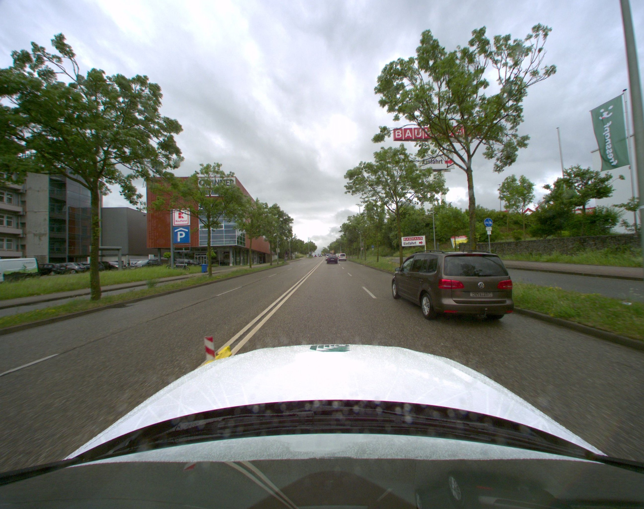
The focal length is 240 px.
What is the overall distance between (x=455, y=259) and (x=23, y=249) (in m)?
75.0

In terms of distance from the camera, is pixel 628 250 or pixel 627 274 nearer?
pixel 627 274

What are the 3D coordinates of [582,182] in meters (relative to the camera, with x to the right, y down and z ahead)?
(16.14, -4.37, 15.20)

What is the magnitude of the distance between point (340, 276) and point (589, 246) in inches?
571

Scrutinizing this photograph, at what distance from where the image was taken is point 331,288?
1103 cm

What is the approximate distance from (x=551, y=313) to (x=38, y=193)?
250 feet

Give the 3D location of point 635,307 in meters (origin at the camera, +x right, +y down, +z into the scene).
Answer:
(5.91, 1.02, 4.61)

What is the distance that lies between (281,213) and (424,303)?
33.8 meters

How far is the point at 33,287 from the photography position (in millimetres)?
14181

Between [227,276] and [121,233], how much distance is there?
54.1 m

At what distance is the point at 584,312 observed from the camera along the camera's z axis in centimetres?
498

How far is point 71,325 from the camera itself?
6.50 m

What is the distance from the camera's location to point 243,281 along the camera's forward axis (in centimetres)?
1610

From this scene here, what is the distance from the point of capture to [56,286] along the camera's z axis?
15105 mm

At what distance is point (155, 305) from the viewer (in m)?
9.06

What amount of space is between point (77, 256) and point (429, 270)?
222 ft

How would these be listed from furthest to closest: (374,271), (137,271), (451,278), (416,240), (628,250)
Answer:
(416,240), (137,271), (374,271), (628,250), (451,278)

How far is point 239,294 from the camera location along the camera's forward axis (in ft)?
33.3

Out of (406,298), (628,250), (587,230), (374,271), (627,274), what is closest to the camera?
(406,298)

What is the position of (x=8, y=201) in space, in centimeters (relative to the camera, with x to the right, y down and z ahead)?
(-5971, -960, 4517)

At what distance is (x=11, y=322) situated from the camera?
21.6 feet

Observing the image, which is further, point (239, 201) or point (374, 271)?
point (374, 271)

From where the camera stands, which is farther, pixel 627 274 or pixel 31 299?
pixel 31 299
